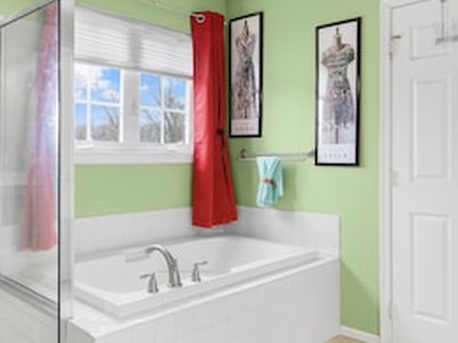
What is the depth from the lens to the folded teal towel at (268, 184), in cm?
326.0
